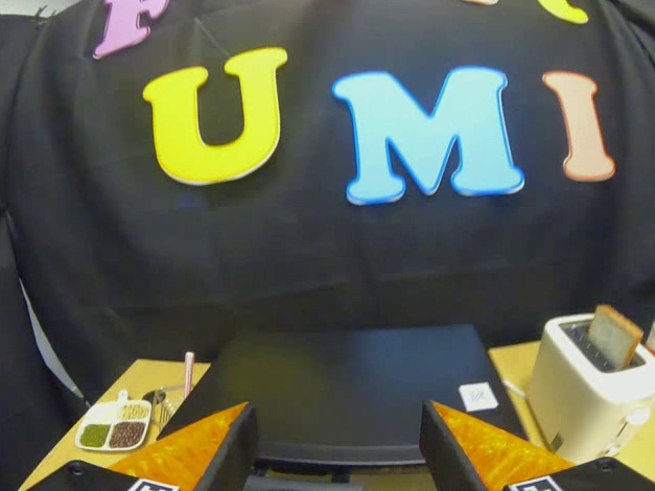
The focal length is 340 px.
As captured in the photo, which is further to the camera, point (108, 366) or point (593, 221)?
point (108, 366)

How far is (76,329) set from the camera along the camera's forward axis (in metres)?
0.76

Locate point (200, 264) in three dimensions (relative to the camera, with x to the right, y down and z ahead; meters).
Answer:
(-0.283, 0.045, 0.709)

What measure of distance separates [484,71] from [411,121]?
232mm

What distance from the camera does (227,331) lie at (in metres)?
0.74

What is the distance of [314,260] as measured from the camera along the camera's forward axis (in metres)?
0.69

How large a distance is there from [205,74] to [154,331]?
2.367ft

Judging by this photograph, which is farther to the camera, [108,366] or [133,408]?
[108,366]

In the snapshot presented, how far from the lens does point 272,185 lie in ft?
2.20

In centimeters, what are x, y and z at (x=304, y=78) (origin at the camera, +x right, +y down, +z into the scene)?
(-5.2, -40.2, 62.3)

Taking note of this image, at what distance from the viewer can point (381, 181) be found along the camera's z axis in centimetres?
65.1

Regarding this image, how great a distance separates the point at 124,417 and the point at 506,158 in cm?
91.2

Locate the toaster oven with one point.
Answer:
(345, 391)

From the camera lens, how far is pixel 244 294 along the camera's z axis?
715mm

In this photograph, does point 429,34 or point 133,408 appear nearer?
point 133,408

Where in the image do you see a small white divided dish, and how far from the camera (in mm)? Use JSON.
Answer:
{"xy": [115, 427], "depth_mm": 380}

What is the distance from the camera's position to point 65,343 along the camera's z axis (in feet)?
2.48

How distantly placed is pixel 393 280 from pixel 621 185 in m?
0.65

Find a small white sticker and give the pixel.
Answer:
(478, 396)

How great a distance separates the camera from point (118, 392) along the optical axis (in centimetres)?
49.7

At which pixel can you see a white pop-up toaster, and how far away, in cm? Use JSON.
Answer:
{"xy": [591, 391], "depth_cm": 26.3}
